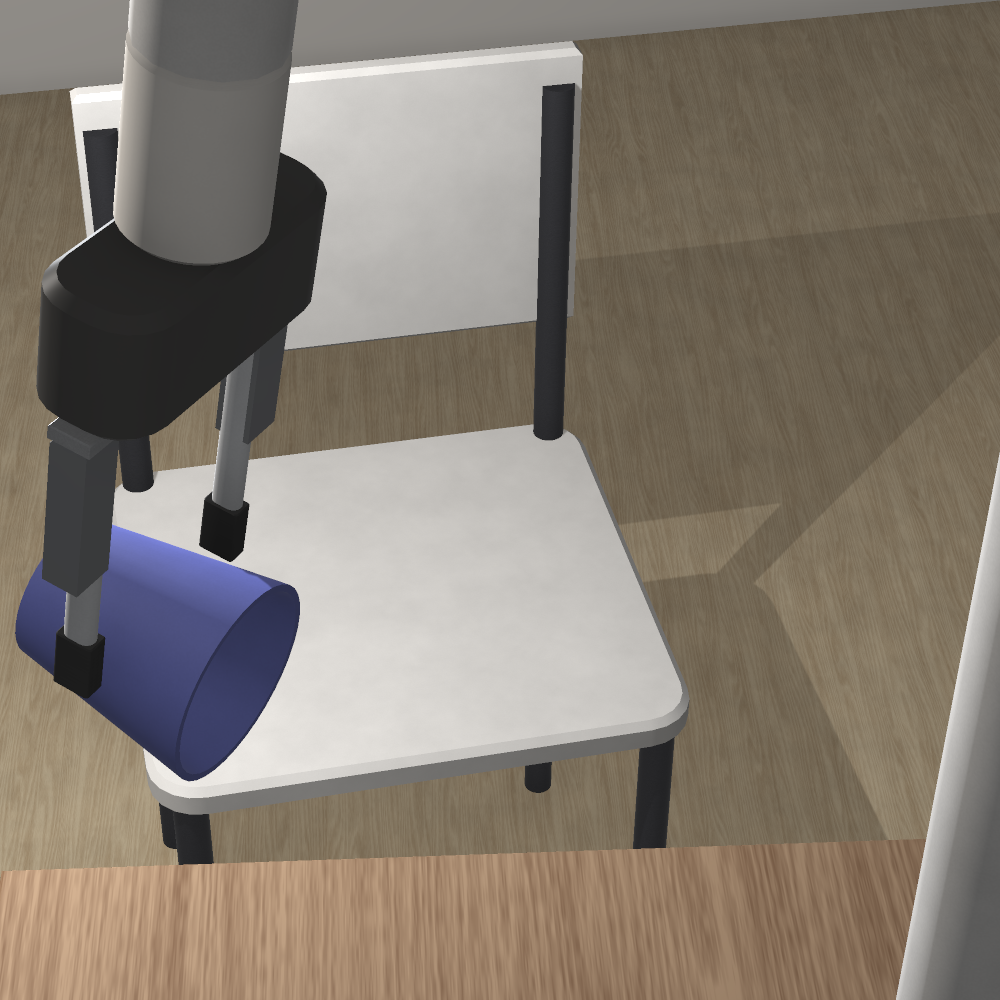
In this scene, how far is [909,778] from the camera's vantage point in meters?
2.442

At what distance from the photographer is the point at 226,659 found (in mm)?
904

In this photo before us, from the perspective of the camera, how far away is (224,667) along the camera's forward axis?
904 millimetres

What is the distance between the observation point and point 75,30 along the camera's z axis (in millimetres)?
3569

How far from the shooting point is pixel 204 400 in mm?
2967

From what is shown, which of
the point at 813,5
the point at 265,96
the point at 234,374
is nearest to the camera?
the point at 265,96

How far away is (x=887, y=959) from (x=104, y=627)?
46.5 cm

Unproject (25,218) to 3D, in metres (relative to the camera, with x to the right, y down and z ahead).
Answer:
(-0.682, -0.405, 3.316)

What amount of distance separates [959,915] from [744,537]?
80.50 inches

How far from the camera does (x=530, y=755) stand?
5.997ft

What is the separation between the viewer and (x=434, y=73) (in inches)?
74.47

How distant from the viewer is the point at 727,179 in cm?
342.4

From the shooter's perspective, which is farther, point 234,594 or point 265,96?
point 234,594

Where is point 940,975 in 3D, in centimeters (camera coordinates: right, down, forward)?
(14.2, 15.3, 74.1)

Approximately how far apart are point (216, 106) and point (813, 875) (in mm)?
609

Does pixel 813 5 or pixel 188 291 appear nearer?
pixel 188 291

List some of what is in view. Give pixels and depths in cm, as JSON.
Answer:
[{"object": "cup", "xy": [174, 647], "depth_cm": 83.2}]

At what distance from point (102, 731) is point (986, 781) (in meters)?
1.896
